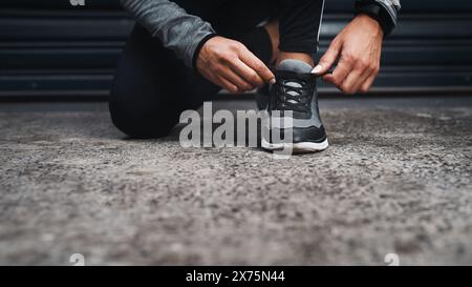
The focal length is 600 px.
Would you mind estimating how wide the black and gray sneaker seen at (295, 108) is (meters)? Roughly is fine. Number only.
0.09
How far off is the shoe sole seen at (296, 146) from the black and gray sneaker seen at (295, 108) (meters)? Roughly is fine. Number only.
0.07
